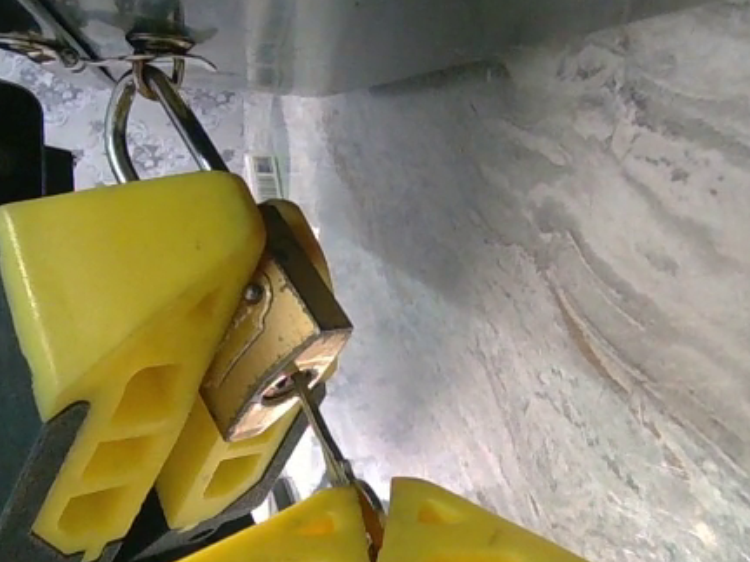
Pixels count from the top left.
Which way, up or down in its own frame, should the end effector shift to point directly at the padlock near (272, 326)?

up

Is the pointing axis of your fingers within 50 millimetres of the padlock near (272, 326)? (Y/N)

Y

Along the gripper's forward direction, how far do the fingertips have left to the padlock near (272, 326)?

approximately 18 millimetres

